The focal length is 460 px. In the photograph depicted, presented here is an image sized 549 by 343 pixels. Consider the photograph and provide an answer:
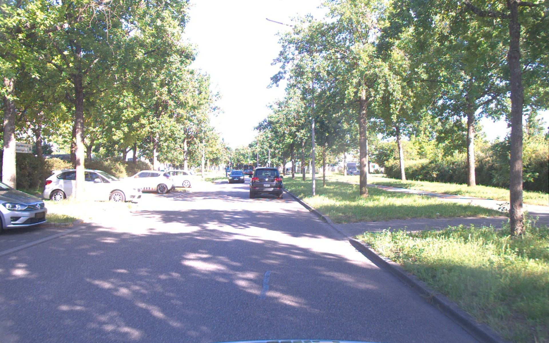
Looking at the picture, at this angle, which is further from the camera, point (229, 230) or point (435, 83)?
point (435, 83)

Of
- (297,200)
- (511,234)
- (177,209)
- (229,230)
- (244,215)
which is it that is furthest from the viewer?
(297,200)

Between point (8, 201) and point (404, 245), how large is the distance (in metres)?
9.31

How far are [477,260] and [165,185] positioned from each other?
27378 millimetres

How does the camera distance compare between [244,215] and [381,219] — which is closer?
[381,219]

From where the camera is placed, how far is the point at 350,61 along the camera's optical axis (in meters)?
18.1

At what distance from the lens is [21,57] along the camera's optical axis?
38.6 feet

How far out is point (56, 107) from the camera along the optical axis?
91.8ft

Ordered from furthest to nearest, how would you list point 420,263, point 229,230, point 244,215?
1. point 244,215
2. point 229,230
3. point 420,263

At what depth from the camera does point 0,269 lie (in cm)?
755

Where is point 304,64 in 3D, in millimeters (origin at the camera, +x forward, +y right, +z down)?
(17119, 956, -3700)

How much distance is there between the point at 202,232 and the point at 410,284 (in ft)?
20.0

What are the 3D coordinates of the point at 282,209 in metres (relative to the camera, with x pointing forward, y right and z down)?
(17.50, 0.13, 1.47)

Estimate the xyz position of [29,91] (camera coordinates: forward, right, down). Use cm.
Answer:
(2149, -1160, -341)

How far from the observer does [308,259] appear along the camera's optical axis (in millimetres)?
7939

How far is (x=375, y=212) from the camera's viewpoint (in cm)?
1391

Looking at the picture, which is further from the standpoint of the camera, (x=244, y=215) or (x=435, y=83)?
(x=435, y=83)

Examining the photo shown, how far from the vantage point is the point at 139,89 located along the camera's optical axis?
913 inches

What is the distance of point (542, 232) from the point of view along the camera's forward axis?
26.2 feet

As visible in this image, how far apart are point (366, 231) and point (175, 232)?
4559 mm

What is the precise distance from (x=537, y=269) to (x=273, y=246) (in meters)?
4.79

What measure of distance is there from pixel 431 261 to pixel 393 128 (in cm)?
3419

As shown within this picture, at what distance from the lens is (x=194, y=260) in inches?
305
